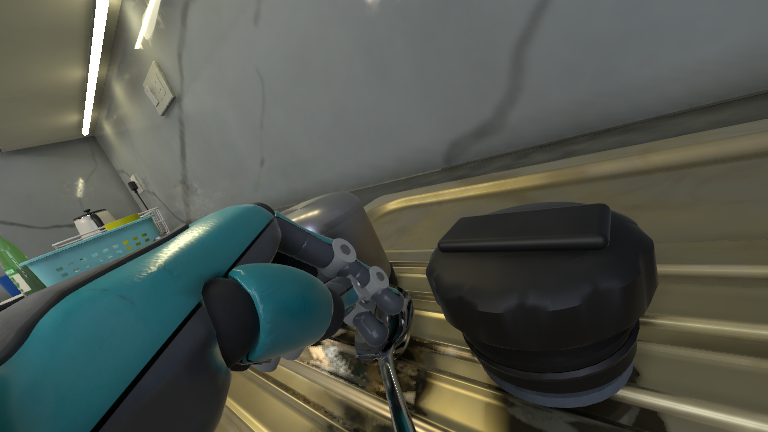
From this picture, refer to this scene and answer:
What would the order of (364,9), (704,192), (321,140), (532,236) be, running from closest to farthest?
(532,236) → (704,192) → (364,9) → (321,140)

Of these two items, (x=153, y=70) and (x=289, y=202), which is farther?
(x=153, y=70)

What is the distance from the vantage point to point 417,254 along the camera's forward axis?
180 mm

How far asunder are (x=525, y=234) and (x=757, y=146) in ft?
0.616

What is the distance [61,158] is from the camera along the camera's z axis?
1370 mm

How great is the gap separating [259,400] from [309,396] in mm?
22

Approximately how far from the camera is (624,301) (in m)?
0.052

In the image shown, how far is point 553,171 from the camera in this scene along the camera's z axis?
21.6cm

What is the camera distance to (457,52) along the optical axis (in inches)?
12.37

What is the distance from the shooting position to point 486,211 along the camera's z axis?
209 millimetres

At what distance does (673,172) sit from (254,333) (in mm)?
221

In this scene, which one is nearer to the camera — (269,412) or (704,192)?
(269,412)

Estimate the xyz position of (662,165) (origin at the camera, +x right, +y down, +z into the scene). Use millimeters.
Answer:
(168, -30, 173)

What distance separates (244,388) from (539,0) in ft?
1.176

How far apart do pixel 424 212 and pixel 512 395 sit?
19.1 cm

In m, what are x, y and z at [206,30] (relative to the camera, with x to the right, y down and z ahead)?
(-0.344, -0.359, 0.555)

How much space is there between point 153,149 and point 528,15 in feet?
4.032

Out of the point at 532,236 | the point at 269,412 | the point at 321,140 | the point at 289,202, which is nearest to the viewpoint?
the point at 532,236

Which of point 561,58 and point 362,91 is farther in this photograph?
point 362,91

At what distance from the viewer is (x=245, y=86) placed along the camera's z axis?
560mm

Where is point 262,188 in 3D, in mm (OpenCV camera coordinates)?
(-294, -66, 693)

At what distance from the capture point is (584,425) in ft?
0.212

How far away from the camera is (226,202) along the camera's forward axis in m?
0.854
